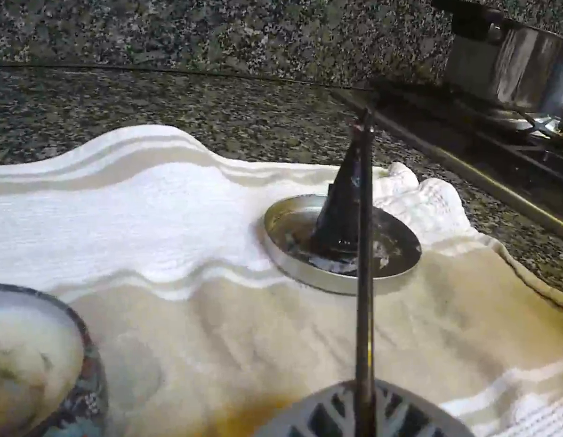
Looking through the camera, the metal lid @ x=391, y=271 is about 217 millimetres away.
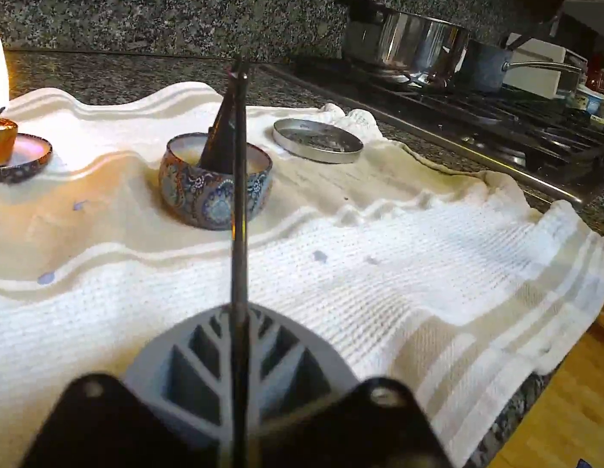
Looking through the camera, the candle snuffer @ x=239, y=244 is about 134 millimetres away.
